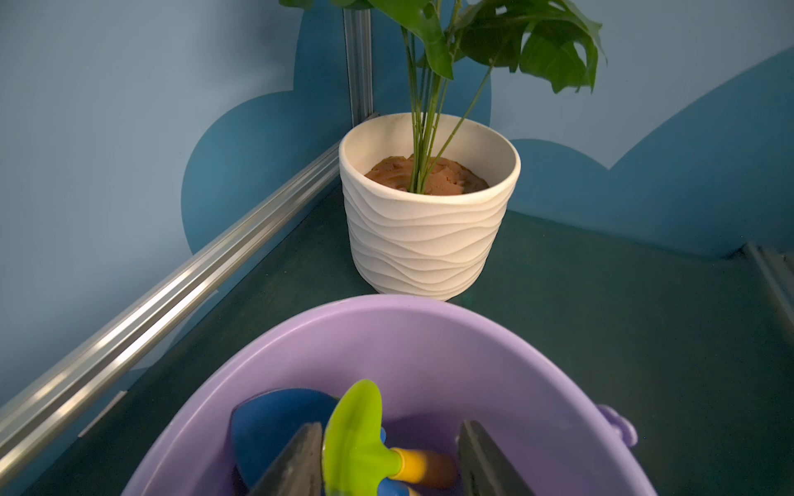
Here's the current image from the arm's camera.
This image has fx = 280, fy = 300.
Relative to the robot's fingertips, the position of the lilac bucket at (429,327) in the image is higher.
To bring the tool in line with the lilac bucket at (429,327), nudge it right.
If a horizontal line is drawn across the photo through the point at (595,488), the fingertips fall above it.
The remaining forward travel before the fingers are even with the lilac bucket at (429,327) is 6.7 centimeters.
